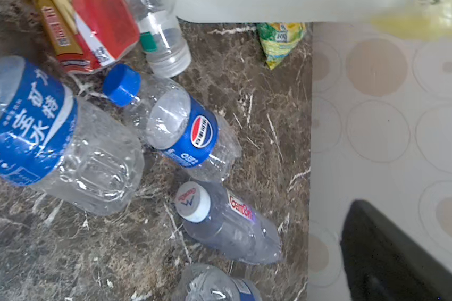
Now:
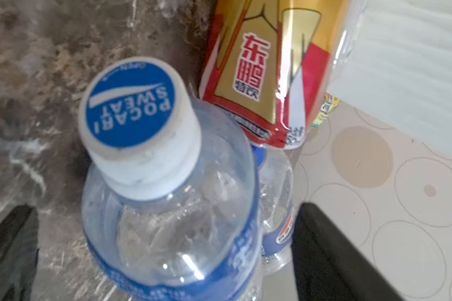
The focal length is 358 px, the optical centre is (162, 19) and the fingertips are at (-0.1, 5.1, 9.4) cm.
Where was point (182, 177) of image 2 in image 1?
out of view
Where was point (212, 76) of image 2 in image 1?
[52, 44]
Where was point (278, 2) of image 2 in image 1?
out of view
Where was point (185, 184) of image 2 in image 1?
out of view
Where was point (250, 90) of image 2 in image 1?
[64, 40]
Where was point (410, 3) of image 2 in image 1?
out of view
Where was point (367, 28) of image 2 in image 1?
out of view
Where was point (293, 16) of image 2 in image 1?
out of view
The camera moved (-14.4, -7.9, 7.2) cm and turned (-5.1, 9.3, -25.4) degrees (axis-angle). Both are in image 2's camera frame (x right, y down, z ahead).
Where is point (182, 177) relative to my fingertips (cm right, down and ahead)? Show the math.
Same point in image 1: out of view, so can't triangulate
Depth by eye ≈ 9.6 cm
Right of the camera ≈ 0.5 cm
Down from the camera ≈ 4.0 cm
From the fingertips = (right, down, depth) − fingertips = (0.5, 4.0, 9.6) − (-0.1, 5.1, 9.4) = (0.6, -1.1, 0.2) cm
Between the fingers? maybe
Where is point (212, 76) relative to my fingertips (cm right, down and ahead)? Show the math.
Same point in image 1: (52, 44)
Lens distortion: small
With the camera's turn undone = (52, 44) rotated by (5.1, -9.3, 25.4) degrees = (-7, -53)
Parallax in x = -7 − 212 = -219 px
Pixels from centre = -7 − 162 = -169 px
Depth = (focal length × move right − pixels from centre × move ahead) ÷ parallax = (358 × (-14.4) − (-169) × 7.2) ÷ (-219) = (-5155.2 − (-1216.8)) ÷ (-219) = -3938.4 ÷ (-219) = 18.0 cm
Right of the camera ≈ 2.6 cm
Down from the camera ≈ 2.7 cm
From the fingertips = (right, down, depth) − fingertips = (2.6, 2.7, 18.0) − (-0.1, 5.1, 9.4) = (2.7, -2.4, 8.6) cm
Between the fingers? no
